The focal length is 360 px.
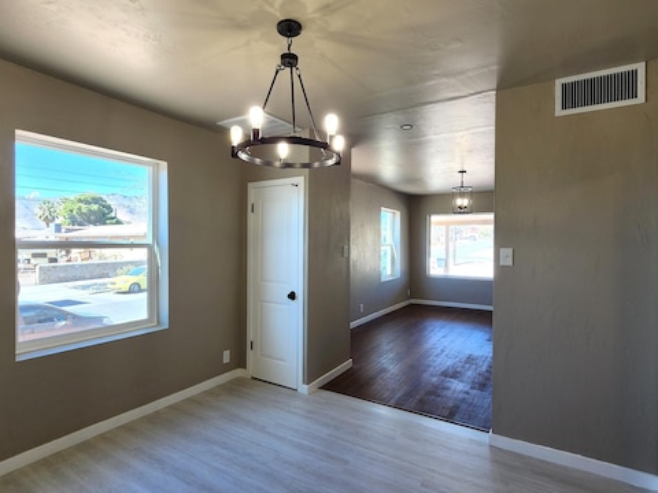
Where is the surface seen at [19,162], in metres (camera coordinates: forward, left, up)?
(2.40, 2.09, 0.57)

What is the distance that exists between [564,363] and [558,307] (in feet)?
1.24

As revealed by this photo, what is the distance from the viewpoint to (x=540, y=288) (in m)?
2.58

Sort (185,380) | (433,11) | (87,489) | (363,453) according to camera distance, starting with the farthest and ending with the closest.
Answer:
1. (185,380)
2. (363,453)
3. (87,489)
4. (433,11)

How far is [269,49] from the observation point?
210 cm

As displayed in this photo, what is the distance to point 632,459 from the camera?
91.1 inches

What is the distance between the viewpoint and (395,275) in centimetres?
813

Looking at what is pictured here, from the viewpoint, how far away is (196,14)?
1774mm

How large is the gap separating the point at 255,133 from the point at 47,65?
173cm

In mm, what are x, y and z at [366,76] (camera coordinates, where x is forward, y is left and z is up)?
(2453, -250, 1147)

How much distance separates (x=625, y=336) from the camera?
2346 millimetres

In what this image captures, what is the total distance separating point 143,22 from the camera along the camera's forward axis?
1.83 meters

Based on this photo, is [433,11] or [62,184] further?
[62,184]

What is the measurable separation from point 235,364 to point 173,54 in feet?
9.88

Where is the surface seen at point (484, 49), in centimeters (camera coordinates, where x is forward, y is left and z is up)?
(213, -90, 114)

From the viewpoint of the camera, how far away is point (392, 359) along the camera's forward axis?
4.65 metres

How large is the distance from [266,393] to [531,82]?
3.41 metres

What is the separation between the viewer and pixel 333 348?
4.03 meters

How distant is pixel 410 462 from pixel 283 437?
942 millimetres

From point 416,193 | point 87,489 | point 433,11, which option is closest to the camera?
point 433,11

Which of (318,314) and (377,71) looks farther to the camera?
(318,314)

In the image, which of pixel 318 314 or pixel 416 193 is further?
pixel 416 193

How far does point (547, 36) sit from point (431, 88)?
800mm
